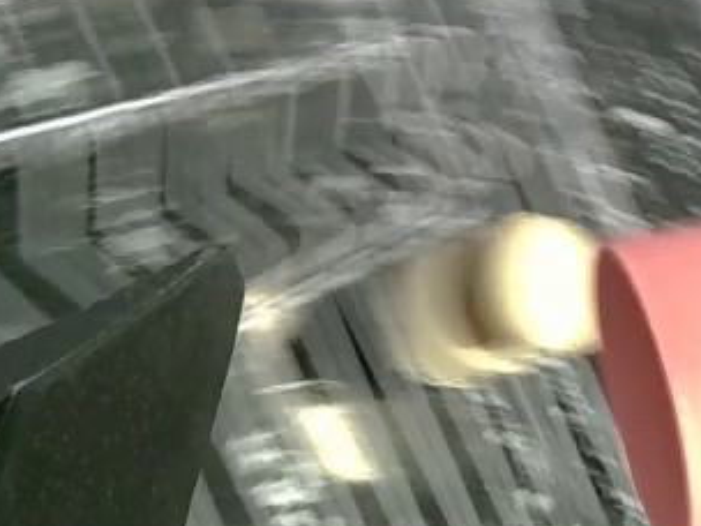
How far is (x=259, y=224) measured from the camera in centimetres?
46.1

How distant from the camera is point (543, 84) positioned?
1.959ft

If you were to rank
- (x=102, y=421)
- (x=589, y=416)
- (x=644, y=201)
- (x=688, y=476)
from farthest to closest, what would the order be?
(x=644, y=201)
(x=589, y=416)
(x=688, y=476)
(x=102, y=421)

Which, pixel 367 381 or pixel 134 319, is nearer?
pixel 134 319

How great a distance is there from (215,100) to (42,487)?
383mm

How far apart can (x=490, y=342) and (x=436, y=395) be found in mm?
85

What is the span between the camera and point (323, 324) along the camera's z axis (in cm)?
46.7

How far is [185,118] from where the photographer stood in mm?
452

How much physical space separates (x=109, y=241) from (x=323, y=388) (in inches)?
4.86

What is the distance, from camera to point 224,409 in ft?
1.42

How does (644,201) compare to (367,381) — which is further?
(644,201)

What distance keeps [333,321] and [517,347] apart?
10.5 cm

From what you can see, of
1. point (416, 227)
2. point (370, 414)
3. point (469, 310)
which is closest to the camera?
point (469, 310)

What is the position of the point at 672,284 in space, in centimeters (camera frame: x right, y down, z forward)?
(7.0, 0.5, 18.9)

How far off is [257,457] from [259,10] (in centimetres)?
23.0

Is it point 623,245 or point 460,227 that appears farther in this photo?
point 460,227

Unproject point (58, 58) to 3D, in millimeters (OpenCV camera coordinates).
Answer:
(-131, -94, 427)

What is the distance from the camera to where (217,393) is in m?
0.15

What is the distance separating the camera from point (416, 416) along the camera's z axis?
484 mm

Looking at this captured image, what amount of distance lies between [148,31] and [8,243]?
0.12 m

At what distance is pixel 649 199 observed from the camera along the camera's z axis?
0.63 m

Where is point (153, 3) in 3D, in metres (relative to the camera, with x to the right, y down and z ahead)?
(-0.097, -0.129, 0.457)

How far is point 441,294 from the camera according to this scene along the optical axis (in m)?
0.43
